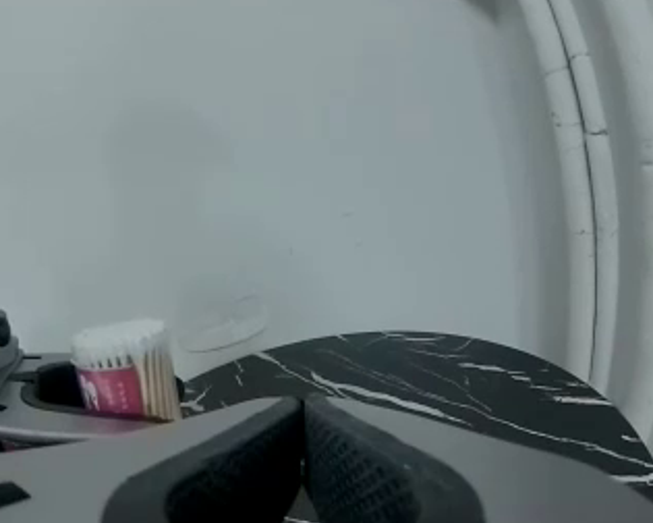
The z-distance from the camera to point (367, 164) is 79.5 cm.
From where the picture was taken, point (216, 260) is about 72.6 cm away.
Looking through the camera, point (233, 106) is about 68.9 cm away.
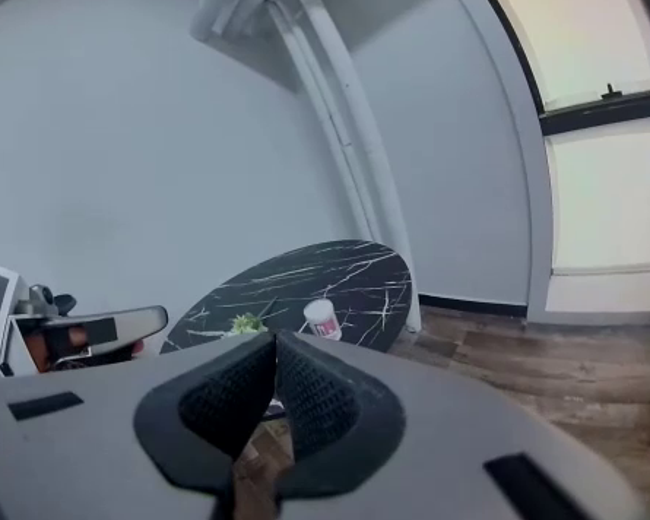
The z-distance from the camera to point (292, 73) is 114.6 cm.
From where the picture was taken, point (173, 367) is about 6.8 cm away.
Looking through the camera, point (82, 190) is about 50.0 cm away.
